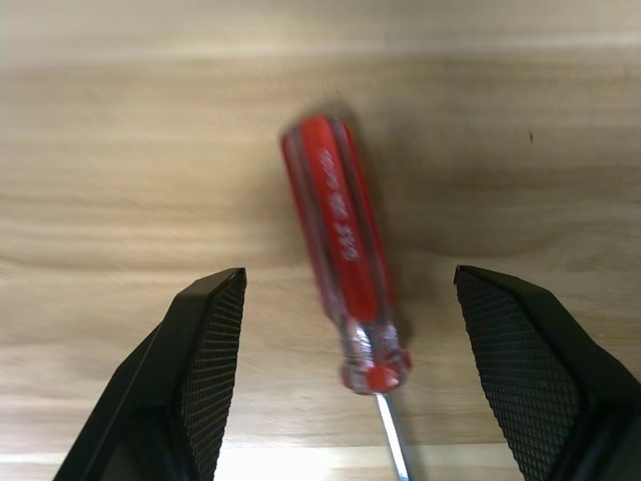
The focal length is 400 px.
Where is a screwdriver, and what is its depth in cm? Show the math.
Position in the image: (318, 152)
Edge pixels: (323, 307), (391, 289)
Span in the image = sqrt((391 - 323)^2 + (307 - 289)^2) = 70 px
Actual span ≈ 2.2 cm
Distance = focal length * actual span / span in the image = 400 * 2.2 / 70 = 12.6 cm
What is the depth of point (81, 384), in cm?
14.3
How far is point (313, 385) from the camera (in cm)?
13.4
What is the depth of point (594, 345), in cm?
6.4
